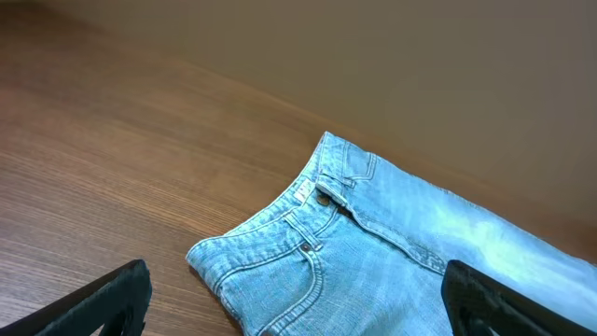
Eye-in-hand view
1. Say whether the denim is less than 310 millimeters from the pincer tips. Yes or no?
yes
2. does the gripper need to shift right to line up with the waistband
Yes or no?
no
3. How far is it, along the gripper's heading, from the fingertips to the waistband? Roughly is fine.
roughly 191 millimeters
